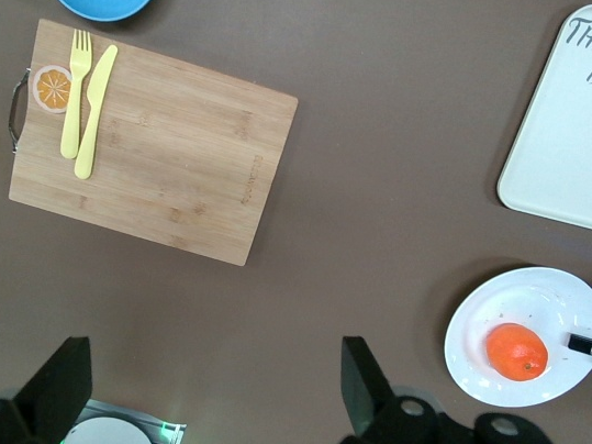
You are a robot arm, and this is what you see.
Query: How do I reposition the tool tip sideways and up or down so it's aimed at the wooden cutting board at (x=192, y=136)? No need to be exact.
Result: Left: 2 inches, up: 4 inches.
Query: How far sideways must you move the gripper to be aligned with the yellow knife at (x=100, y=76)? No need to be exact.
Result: Left: 7 inches.
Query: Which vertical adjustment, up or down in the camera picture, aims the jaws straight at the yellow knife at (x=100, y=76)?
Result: Up.
